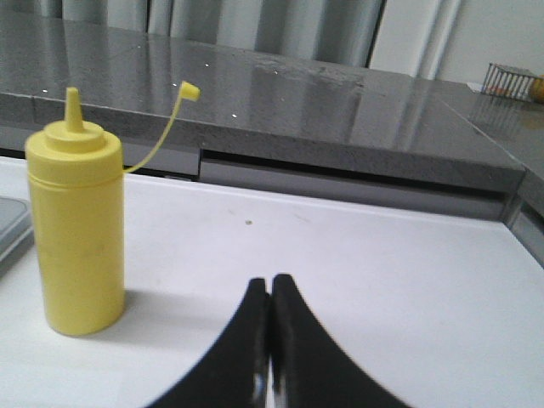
* **the point at (45, 95) vs the point at (99, 148) nearer:** point at (99, 148)
* **the bottle at pixel (77, 224) / the point at (29, 354) distance (mm):** 117
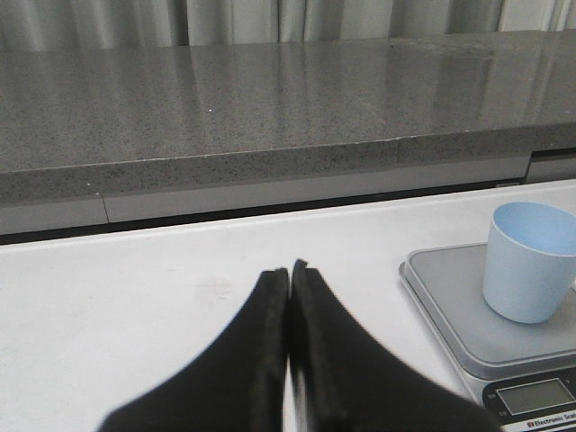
* **the point at (178, 291) vs the cup at pixel (531, 261) nearer:** cup at pixel (531, 261)
* **the point at (92, 289) / the cup at pixel (531, 261) distance (mm):** 414
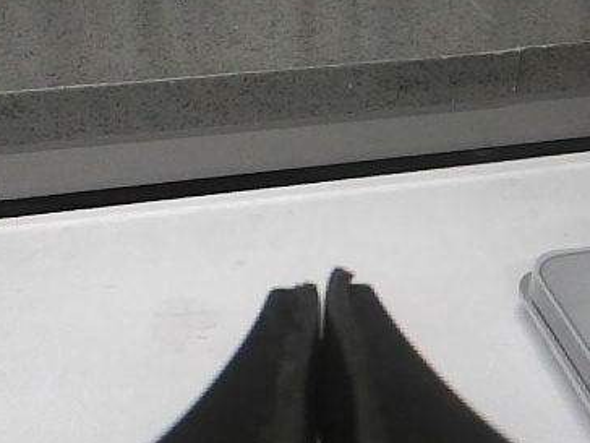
* **the point at (159, 112) vs the point at (532, 296) nearer:** point at (532, 296)
* **the point at (242, 354) / the point at (535, 38) distance (mm):** 520
